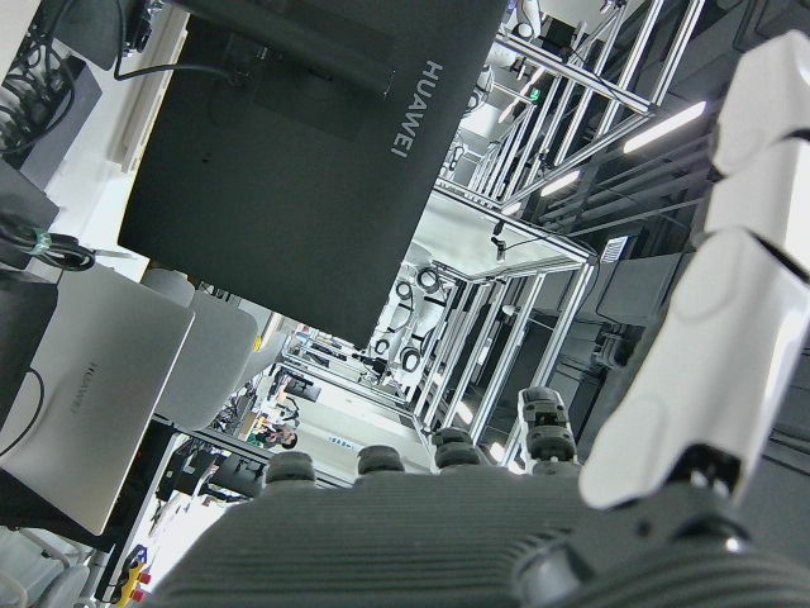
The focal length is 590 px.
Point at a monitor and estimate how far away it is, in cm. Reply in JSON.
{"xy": [305, 152], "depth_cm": 64.5}
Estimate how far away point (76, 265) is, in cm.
64.4
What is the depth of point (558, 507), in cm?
9.0
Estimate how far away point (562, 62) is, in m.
2.244
